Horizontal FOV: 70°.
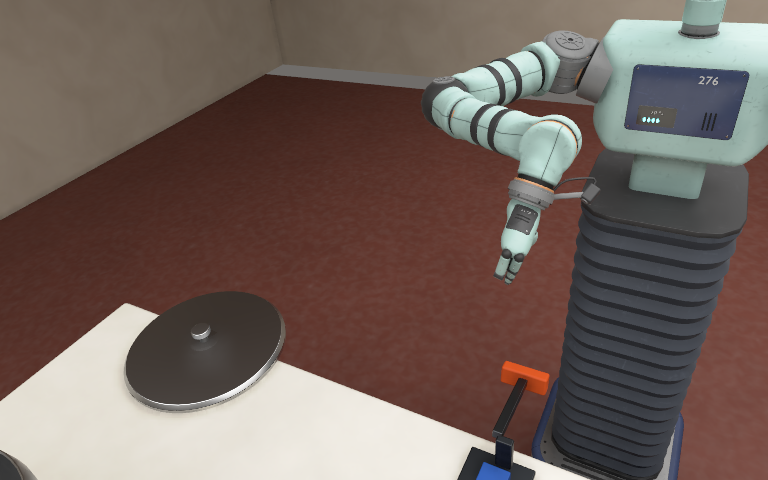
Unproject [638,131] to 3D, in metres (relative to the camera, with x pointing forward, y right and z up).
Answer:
(1.105, 0.509, 0.217)

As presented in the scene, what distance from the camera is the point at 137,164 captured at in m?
4.226

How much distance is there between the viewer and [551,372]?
2.234m

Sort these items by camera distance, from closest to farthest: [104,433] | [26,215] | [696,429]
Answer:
[104,433]
[696,429]
[26,215]

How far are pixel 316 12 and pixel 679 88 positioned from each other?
489.1 centimetres

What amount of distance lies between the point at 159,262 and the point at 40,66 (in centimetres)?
178.3

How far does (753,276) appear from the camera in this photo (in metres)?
2.570

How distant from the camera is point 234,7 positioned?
16.891ft

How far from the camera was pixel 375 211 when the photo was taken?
334.9cm

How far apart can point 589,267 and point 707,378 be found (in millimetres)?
1259

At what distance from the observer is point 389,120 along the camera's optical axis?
4.434m

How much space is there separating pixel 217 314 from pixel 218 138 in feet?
11.091

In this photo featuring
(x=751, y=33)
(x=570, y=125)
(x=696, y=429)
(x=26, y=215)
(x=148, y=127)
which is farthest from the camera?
(x=148, y=127)

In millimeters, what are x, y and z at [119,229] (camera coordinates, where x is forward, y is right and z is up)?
(3472, -1662, 66)

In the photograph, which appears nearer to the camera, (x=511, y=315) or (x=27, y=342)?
(x=511, y=315)

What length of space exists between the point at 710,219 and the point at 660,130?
209 millimetres

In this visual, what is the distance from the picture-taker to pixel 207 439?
3.643 feet

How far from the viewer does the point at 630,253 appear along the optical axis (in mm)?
1183

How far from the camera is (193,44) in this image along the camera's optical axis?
482.4 cm

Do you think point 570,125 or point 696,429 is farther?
point 696,429

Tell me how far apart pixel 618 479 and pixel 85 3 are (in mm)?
4343

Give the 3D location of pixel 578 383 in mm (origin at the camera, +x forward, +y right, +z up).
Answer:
(1469, 517, -382)

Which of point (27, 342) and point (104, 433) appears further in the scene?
point (27, 342)
